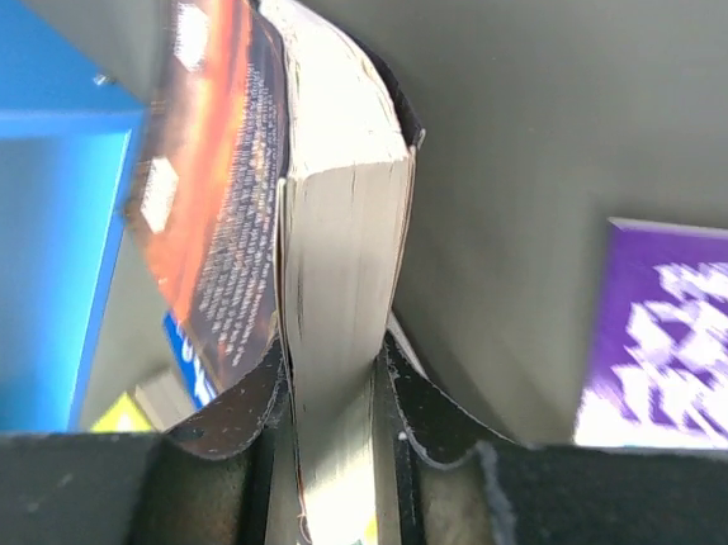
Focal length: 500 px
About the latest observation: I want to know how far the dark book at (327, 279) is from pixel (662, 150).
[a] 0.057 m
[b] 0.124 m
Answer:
b
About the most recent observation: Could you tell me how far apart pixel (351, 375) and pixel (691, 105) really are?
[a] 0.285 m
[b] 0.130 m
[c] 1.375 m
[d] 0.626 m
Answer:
b
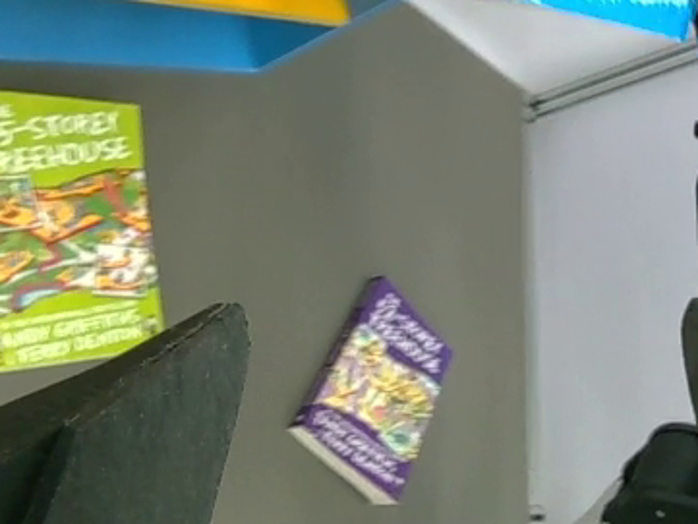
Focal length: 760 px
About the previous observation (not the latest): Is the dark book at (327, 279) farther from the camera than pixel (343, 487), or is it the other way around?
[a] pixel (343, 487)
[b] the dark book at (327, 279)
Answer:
a
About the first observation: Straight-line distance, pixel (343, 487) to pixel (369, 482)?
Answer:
0.008 m
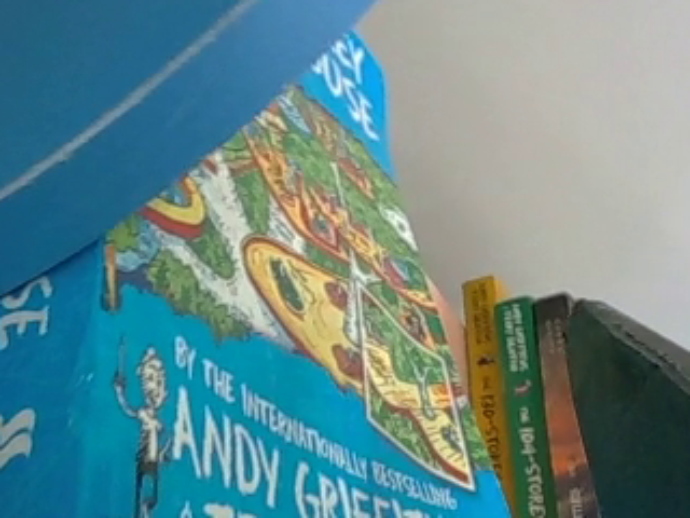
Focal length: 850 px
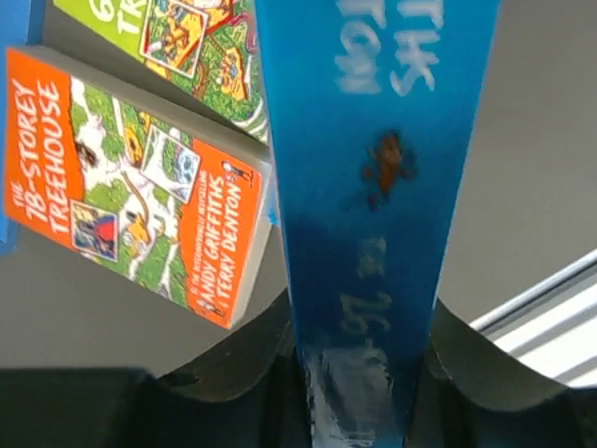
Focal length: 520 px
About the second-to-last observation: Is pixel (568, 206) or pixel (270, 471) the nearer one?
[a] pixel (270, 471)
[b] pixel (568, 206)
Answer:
a
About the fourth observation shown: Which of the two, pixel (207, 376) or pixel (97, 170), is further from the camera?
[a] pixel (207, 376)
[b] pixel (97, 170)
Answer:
b
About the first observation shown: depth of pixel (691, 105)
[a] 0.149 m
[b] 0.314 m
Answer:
a
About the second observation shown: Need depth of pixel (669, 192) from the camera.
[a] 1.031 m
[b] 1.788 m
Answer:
a
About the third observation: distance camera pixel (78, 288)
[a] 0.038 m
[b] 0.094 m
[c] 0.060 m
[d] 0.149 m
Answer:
b
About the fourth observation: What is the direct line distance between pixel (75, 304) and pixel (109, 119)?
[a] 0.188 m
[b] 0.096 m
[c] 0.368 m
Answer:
a
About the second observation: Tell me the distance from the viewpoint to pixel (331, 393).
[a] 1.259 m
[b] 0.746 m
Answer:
b
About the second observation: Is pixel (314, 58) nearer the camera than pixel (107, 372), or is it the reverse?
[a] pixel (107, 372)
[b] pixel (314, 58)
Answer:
a
